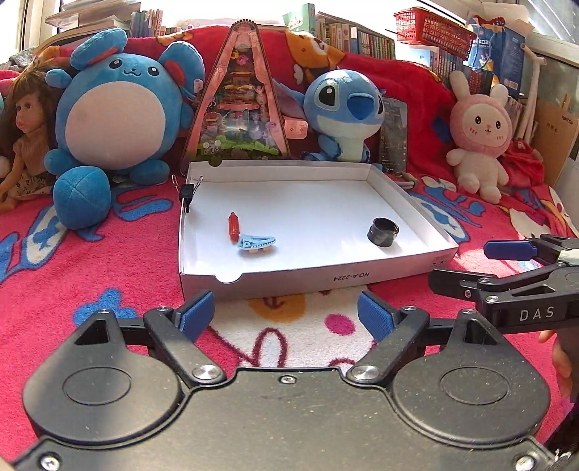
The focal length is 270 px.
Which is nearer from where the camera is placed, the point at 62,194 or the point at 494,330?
the point at 494,330

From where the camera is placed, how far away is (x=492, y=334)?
0.067 m

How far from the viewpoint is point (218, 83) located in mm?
331

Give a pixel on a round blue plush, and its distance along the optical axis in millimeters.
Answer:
(112,119), 273 millimeters

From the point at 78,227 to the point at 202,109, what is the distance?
233mm

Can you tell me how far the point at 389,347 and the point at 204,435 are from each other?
5.5 centimetres

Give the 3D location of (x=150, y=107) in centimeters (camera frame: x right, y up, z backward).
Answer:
(-18.3, 16.0, -30.1)

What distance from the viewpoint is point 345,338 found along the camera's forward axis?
202mm

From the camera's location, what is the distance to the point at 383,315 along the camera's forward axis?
105mm

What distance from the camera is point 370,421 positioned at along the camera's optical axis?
0.139 ft

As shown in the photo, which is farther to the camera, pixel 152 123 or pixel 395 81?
pixel 395 81

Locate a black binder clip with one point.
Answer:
(187,194)

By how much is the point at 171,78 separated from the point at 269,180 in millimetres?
220

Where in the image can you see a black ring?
[382,232]

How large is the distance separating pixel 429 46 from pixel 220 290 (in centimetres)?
68.0

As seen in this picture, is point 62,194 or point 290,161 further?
point 290,161

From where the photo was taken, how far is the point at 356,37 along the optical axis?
0.472 meters

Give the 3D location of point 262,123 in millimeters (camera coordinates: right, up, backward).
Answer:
(-37, 158, -388)

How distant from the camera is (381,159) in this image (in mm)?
515

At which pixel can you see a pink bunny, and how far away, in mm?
(481,145), 473 mm

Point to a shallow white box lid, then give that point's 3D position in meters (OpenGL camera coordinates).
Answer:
(308,280), at (0.017, -0.044, -0.223)

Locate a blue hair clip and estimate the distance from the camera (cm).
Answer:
[256,243], 26.6 cm

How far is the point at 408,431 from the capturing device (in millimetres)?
38
